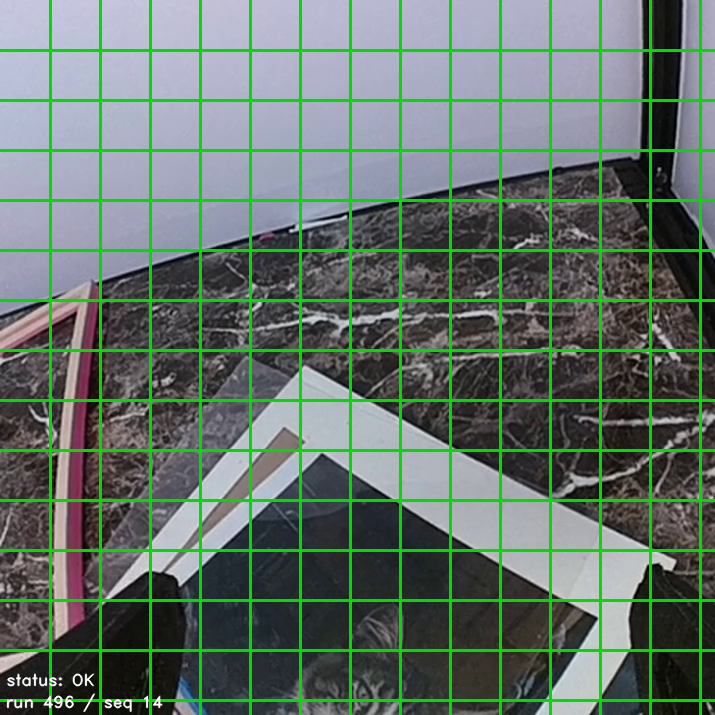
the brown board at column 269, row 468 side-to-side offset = 10 cm to the left.
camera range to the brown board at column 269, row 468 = 38 cm.
